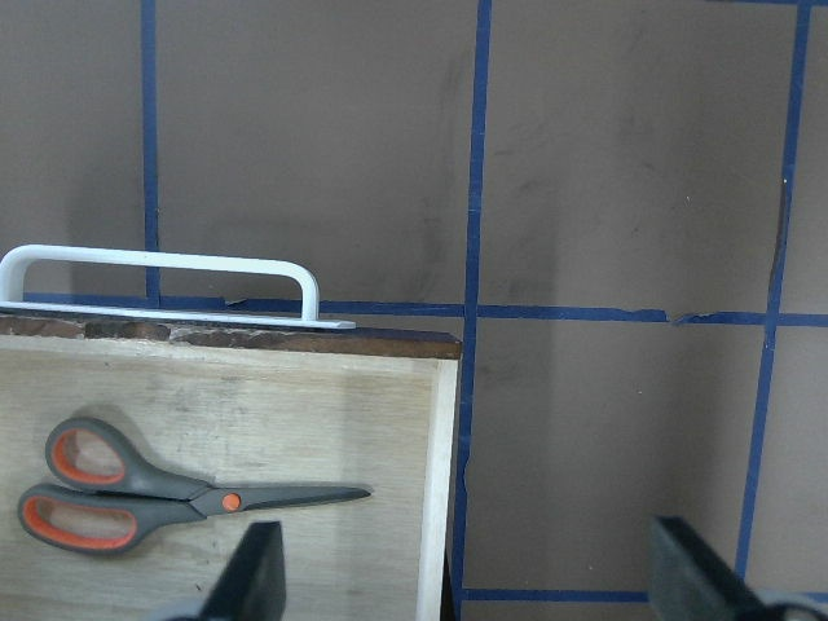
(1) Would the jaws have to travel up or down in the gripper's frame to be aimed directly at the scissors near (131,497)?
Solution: down
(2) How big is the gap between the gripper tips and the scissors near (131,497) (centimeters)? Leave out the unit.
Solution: 26.5
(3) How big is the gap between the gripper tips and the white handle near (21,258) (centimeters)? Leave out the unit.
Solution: 27.9
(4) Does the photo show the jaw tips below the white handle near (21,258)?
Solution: yes
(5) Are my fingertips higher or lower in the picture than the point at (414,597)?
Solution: higher
